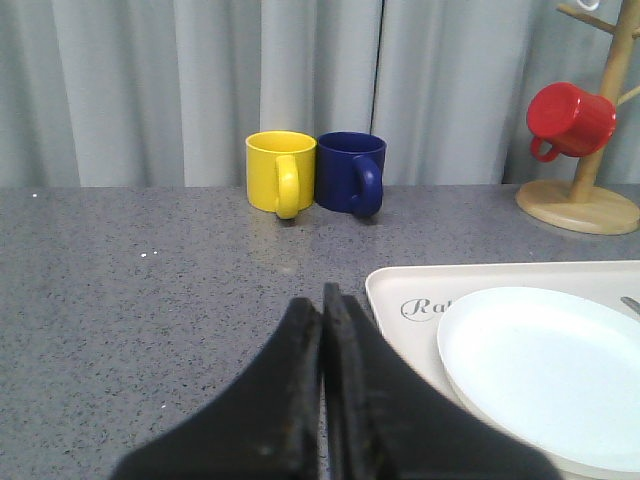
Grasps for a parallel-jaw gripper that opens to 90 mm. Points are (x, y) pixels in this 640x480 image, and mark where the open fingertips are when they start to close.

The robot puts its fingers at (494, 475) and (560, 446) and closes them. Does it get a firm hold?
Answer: No

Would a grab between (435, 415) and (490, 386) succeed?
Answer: Yes

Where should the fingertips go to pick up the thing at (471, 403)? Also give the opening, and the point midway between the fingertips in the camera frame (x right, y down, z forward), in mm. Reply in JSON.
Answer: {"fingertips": [[448, 408], [477, 392]], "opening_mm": 28, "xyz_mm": [98, 126, 341]}

